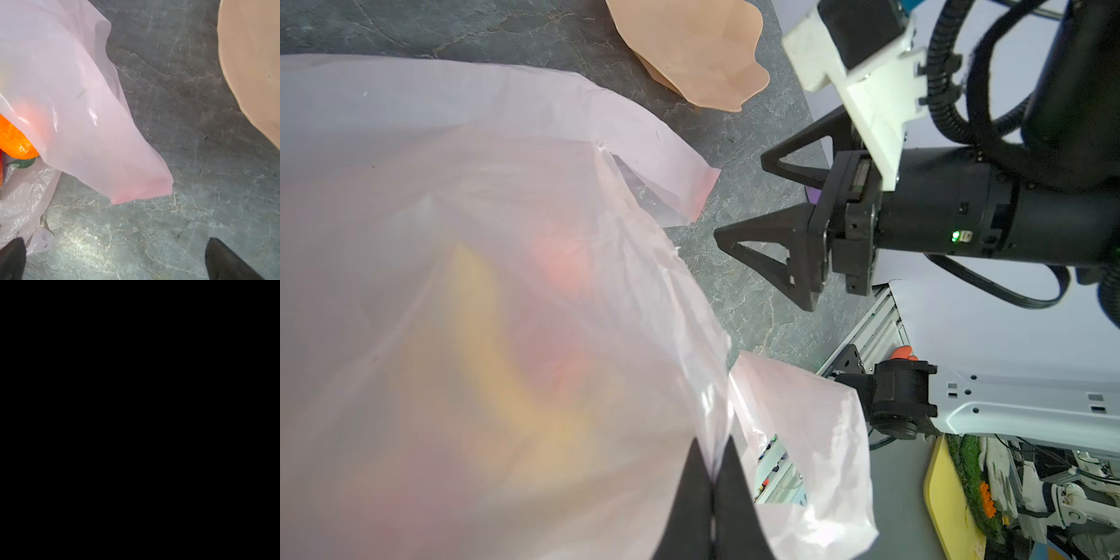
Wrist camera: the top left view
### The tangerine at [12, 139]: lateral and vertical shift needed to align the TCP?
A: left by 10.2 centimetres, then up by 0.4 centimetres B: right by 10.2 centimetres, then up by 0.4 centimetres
A: left by 10.2 centimetres, then up by 0.4 centimetres

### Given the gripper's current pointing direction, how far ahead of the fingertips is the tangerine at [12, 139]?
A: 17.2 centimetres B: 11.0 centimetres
B: 11.0 centimetres

